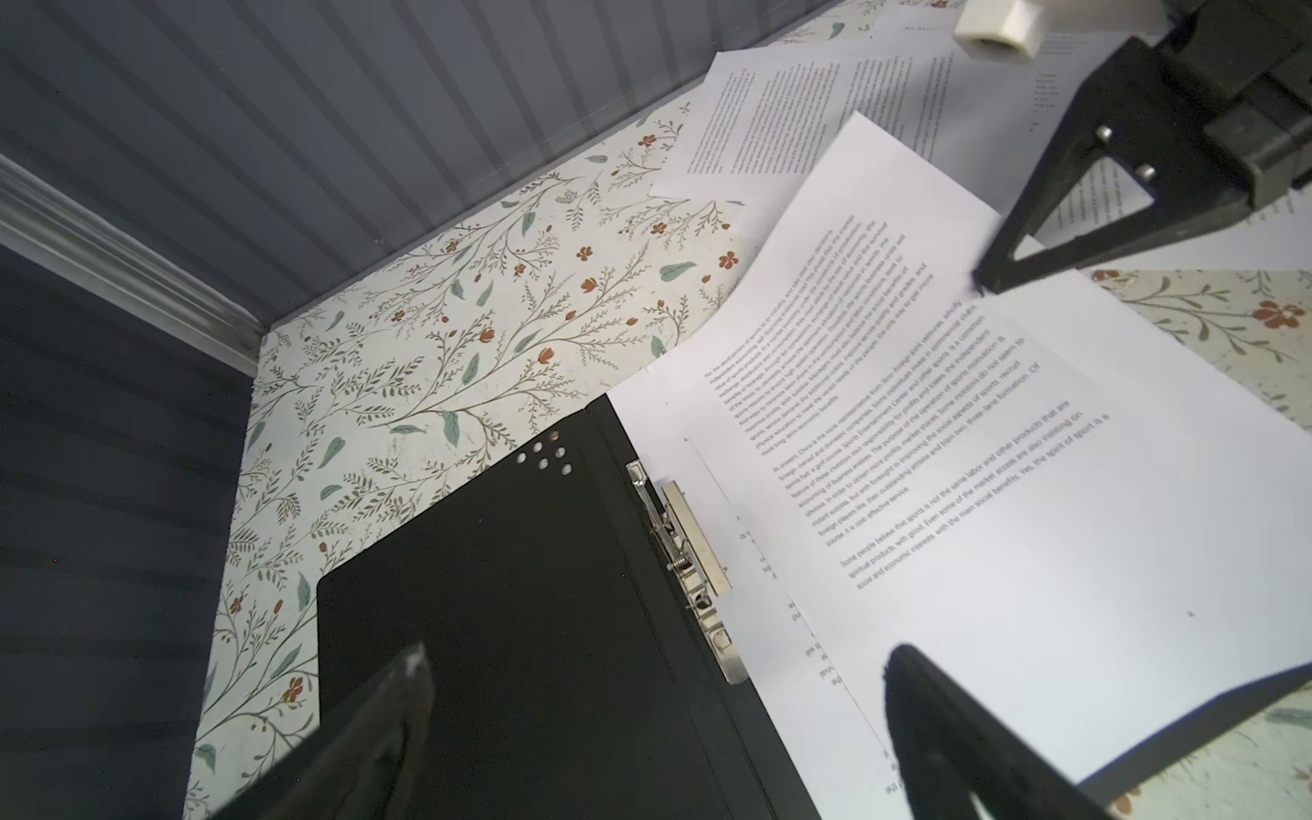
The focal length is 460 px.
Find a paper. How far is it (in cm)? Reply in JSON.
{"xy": [1018, 493], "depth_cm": 24.8}
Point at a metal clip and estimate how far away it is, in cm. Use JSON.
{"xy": [676, 527], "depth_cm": 29.2}
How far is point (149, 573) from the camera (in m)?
0.396
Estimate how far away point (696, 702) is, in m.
0.250
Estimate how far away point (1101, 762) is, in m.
0.197
